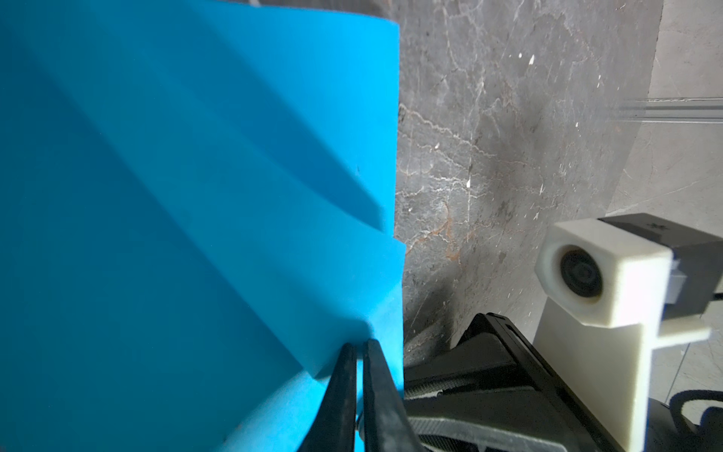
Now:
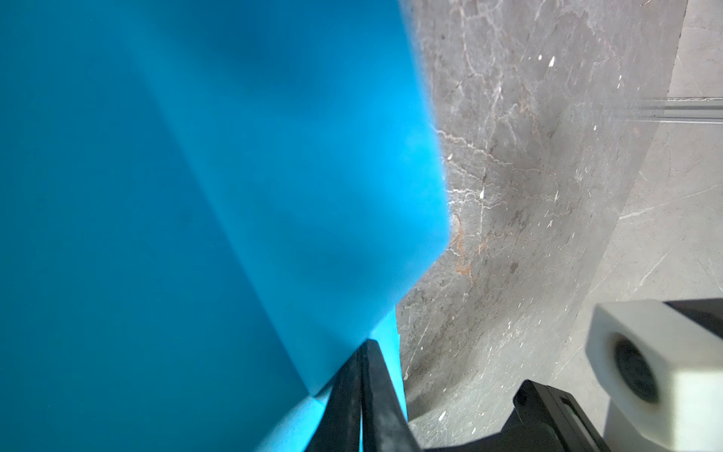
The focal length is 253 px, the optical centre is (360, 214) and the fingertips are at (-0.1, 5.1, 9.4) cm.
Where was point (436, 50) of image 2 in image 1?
[422, 45]
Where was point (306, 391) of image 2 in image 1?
[302, 364]
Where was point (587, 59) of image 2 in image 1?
[566, 58]
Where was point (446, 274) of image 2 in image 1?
[436, 259]
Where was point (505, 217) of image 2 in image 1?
[492, 207]
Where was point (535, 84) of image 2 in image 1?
[516, 80]
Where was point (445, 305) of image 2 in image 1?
[436, 290]
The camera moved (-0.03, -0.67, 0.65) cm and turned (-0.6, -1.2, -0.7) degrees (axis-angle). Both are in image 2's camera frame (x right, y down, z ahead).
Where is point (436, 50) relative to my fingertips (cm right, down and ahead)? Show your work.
Match in image 1: (422, 45)
Lens distortion: small
Corrected for the turn = (422, 45) rotated by (0.6, 1.2, 0.7) degrees = (430, 41)
Disparity in y = 41 - 50 = -9 px, too small to triangulate
Depth by eye: about 8.0 cm
Right of the camera: about 2.4 cm
Down from the camera: about -4.9 cm
Offset = (right, down, depth) - fingertips = (2.4, -4.9, 8.0) - (-0.1, 5.1, 9.4) = (2.5, -10.0, -1.4) cm
Between the fingers? no
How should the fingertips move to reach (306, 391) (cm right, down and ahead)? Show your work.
Match in image 1: (302, 364)
Lens distortion: small
Corrected for the turn = (302, 364) rotated by (0.6, 1.2, 0.7) degrees = (306, 359)
Disparity in y = 359 - 391 = -32 px
Pixels from centre = 359 - 214 = 145 px
Depth = (focal length * move down - pixels from centre * move ahead) / disparity = (253 * (-0.67) - 145 * 0.65) / (-32) = (-169.51 - 94.25) / (-32) = -263.76 / (-32) = 8.2 cm
Right of the camera: about -1.8 cm
Down from the camera: about 5.4 cm
Offset = (right, down, depth) - fingertips = (-1.8, 5.4, 8.2) - (-0.1, 5.1, 9.4) = (-1.7, 0.3, -1.2) cm
Between the fingers? yes
